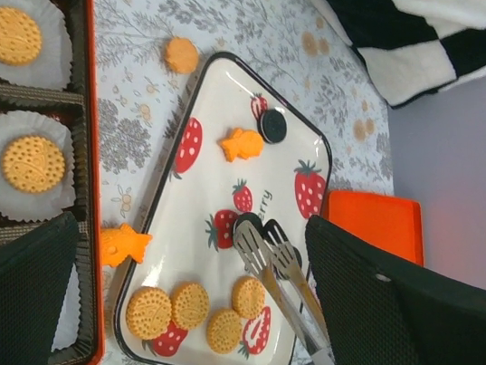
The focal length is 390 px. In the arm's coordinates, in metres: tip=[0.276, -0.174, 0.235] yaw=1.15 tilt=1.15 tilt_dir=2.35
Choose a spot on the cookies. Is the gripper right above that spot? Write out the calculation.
Cookies: at (189, 306)
Spot straight below the gripper: (26, 225)
Gap right in the picture: about 0.164 m
Gap up in the picture: about -0.083 m
Picture right, in the arm's axes = (cos(yaw), sin(yaw)) = (cos(1.15), sin(1.15)) = (0.408, 0.913)
Picture up, in the arm's axes = (-sin(yaw), cos(yaw)) = (-0.913, 0.408)
Move = gap right * picture right + gap up * picture up = 0.164 * (0.408, 0.913) + (-0.083) * (-0.913, 0.408) = (0.143, 0.116) m
New position = tip + move = (0.276, -0.174) + (0.143, 0.116) = (0.419, -0.058) m
Length of the move = sqrt(0.143^2 + 0.116^2) = 0.184 m
Lined up (within 0.02 m)? 0.184 >= 0.02, so no
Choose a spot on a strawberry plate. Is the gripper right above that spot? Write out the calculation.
Strawberry plate: at (211, 177)
Spot straight below the gripper: (26, 225)
Gap right in the picture: about 0.200 m
Gap up in the picture: about 0.057 m
Picture right, in the arm's axes = (cos(yaw), sin(yaw)) = (cos(1.15), sin(1.15)) = (0.408, 0.913)
Picture up, in the arm's axes = (-sin(yaw), cos(yaw)) = (-0.913, 0.408)
Move = gap right * picture right + gap up * picture up = 0.200 * (0.408, 0.913) + 0.057 * (-0.913, 0.408) = (0.030, 0.206) m
New position = tip + move = (0.276, -0.174) + (0.030, 0.206) = (0.306, 0.032) m
Length of the move = sqrt(0.030^2 + 0.206^2) = 0.208 m
Lined up (within 0.02 m)? 0.208 >= 0.02, so no
